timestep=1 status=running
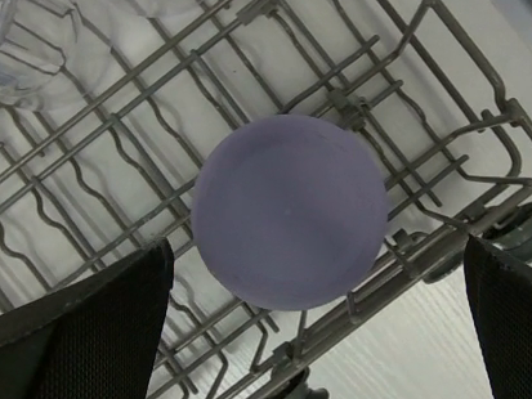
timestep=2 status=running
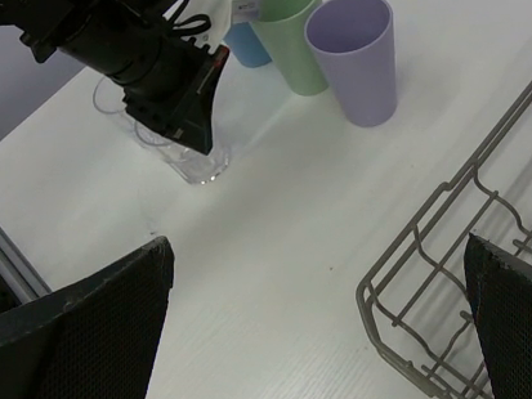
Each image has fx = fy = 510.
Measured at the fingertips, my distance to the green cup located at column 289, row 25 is 16.0 inches.
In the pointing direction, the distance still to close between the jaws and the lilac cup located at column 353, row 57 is 12.0 inches.
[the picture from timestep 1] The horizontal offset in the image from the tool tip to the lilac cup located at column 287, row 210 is 0.3 inches to the left.
